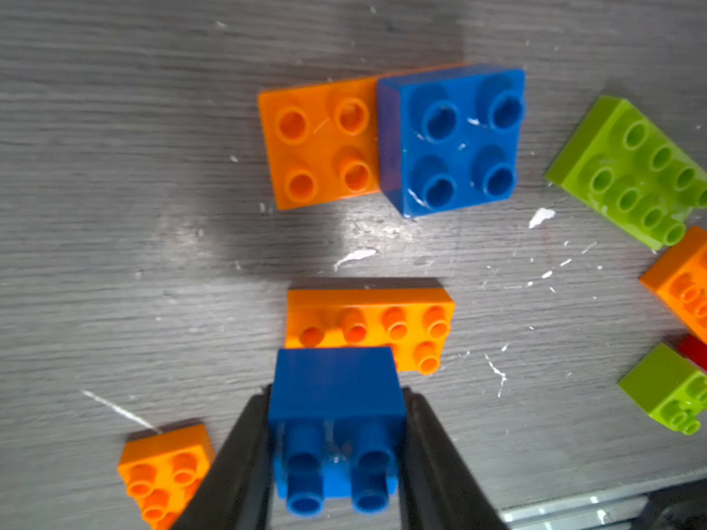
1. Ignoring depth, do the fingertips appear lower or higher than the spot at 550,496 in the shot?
higher
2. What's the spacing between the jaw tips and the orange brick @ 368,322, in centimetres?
about 3.6 cm
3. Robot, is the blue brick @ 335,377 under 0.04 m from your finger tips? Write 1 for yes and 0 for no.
1
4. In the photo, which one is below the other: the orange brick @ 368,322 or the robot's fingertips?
the robot's fingertips
